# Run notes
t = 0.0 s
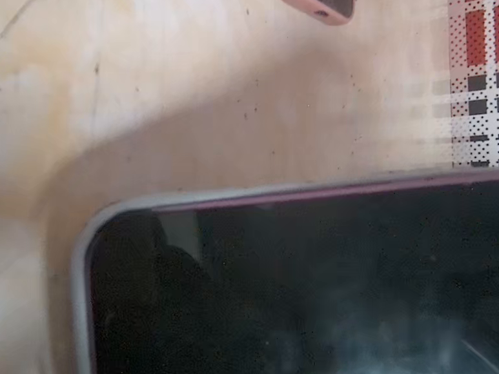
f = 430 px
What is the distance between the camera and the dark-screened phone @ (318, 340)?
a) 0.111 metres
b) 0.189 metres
a

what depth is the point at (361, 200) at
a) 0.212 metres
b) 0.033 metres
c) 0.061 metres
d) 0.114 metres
d

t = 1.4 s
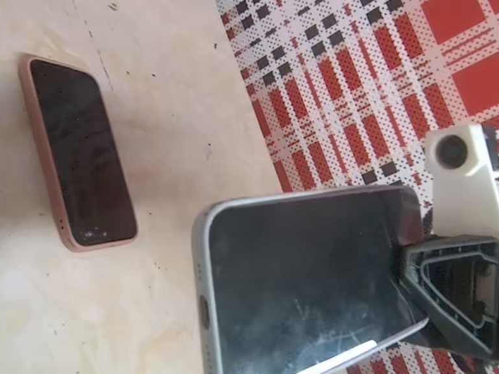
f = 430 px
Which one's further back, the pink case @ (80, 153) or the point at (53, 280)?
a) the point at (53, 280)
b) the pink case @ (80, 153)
b

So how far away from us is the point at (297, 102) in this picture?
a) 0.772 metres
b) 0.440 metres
a

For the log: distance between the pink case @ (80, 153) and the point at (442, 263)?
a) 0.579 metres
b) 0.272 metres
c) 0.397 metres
b

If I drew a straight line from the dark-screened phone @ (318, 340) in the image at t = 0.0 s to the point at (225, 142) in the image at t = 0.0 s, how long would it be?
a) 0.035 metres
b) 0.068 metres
b

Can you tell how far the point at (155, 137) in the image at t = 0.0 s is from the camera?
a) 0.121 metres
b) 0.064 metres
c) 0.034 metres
a

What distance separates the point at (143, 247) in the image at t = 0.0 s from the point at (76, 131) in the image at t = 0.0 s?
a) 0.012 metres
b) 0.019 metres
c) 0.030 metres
c

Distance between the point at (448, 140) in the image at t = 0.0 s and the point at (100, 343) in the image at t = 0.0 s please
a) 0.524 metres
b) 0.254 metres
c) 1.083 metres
a

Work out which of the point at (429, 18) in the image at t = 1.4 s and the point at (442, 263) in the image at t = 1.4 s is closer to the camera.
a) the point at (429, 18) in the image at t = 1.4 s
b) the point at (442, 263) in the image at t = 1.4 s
b

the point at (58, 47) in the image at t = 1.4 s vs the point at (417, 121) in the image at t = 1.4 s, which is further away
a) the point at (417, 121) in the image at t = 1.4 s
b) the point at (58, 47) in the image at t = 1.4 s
a

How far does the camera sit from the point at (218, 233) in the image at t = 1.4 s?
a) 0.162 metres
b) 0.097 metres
a

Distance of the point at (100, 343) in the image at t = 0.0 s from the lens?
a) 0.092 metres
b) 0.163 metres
a

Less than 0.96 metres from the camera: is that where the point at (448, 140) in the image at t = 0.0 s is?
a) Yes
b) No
a

